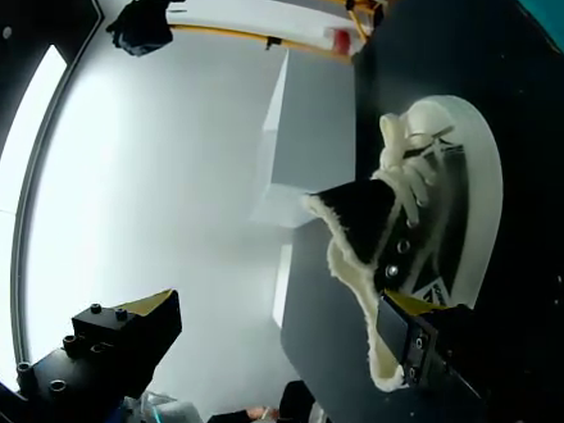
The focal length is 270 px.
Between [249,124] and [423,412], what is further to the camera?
[249,124]

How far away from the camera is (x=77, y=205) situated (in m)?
1.482

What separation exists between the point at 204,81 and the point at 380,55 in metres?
1.640

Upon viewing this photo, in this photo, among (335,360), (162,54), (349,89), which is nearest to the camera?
(335,360)

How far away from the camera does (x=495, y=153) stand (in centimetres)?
15.5

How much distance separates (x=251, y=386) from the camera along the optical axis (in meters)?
1.542

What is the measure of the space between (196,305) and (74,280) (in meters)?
0.910

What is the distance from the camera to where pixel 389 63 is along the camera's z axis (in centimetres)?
35.2

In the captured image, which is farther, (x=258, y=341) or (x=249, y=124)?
(x=249, y=124)

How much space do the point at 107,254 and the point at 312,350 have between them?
1.560m

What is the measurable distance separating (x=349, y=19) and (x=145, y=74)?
64.90 inches

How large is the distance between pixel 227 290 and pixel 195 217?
494 mm

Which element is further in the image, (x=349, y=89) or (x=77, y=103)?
(x=77, y=103)

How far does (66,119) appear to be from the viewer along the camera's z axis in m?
1.516

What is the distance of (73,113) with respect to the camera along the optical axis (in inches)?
60.29

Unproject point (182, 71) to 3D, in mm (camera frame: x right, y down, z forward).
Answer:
(-724, -1016, 1688)

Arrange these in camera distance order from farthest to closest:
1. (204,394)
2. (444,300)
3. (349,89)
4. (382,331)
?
(204,394)
(349,89)
(444,300)
(382,331)

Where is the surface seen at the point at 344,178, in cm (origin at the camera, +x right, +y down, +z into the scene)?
(10.2, -5.3, 43.6)

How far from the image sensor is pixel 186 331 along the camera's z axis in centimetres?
151.7

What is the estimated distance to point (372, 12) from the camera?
1.620 m

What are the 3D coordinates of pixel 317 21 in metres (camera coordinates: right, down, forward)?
(0.291, -1.530, 1.784)

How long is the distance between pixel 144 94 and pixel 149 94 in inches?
1.65

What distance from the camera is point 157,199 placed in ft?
5.203
